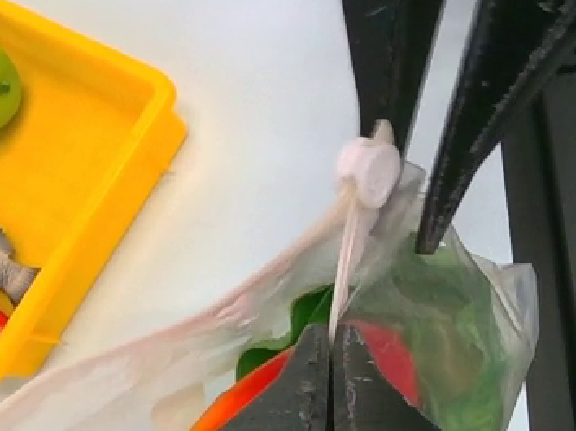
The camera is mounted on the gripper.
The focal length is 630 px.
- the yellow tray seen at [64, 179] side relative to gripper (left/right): left
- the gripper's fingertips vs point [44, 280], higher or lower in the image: lower
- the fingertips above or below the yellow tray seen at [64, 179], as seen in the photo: below
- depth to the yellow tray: 503 mm
